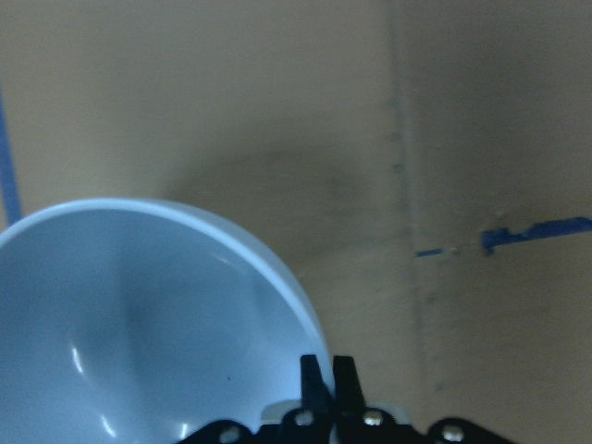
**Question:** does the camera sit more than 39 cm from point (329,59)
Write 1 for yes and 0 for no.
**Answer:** 0

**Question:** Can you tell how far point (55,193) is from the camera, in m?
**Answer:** About 0.25 m from the camera.

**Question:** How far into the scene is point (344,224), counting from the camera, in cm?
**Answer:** Point (344,224) sits about 25 cm away.

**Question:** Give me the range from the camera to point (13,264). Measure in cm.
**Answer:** Close to 15 cm.

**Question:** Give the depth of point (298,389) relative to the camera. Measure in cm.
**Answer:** Depth: 18 cm.

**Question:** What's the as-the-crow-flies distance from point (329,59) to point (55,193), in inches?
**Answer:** I'd say 7 in.

